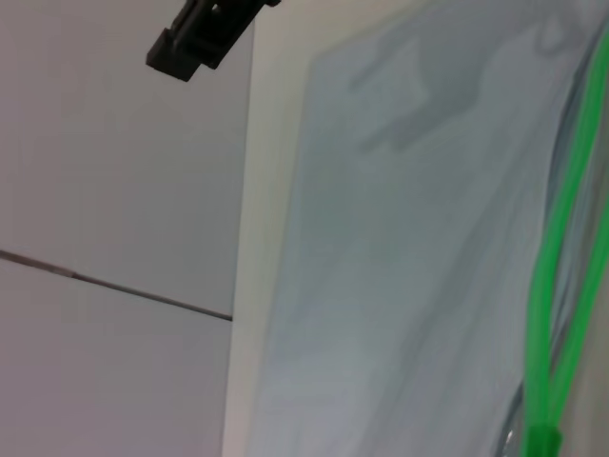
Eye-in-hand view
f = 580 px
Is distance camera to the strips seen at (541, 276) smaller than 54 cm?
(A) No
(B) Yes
(B) Yes
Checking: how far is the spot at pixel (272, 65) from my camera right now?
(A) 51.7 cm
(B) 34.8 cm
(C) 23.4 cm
(A) 51.7 cm
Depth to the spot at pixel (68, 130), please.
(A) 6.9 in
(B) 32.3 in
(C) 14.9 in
(C) 14.9 in
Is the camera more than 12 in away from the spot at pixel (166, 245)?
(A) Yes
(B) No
(A) Yes
